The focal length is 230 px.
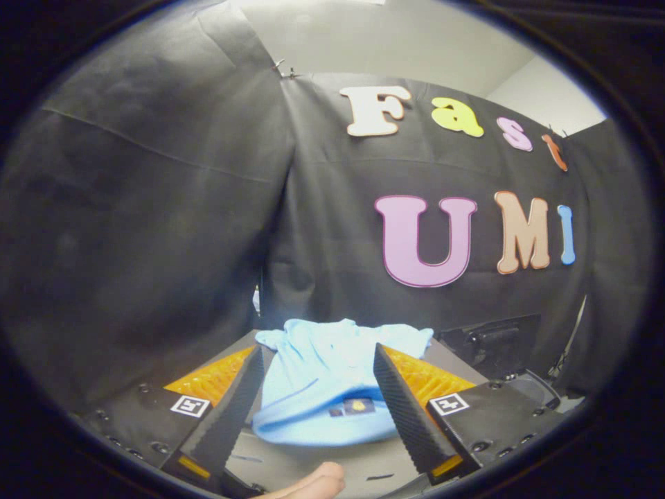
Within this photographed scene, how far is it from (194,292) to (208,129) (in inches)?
16.14

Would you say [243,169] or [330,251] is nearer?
[243,169]

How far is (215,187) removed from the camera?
1.379ft

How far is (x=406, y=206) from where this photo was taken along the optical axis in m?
0.658

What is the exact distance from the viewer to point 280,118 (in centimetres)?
62.3

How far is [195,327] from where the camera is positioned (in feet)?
1.279

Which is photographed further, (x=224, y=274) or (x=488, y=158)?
(x=488, y=158)

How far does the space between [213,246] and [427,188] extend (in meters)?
0.627

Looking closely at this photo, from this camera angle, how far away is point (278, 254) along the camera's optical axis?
642mm

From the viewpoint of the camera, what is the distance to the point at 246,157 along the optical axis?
1.637 feet

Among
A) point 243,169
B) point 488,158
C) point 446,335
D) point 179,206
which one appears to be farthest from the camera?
point 488,158

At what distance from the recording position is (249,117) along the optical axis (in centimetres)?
50.3

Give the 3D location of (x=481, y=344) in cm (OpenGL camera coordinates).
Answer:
(36.2, -25.6, -41.3)

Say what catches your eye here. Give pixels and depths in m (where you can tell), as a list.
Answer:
- white wall [403,41]
- grey tabletop [306,464]
- light blue garment [325,388]
- dark appliance [490,346]: 0.409 m

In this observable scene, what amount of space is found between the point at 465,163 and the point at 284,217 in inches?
25.75

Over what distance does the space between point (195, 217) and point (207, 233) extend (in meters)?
0.048

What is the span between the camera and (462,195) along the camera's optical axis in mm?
632

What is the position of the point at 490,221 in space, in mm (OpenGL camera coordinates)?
(525, 113, -615)
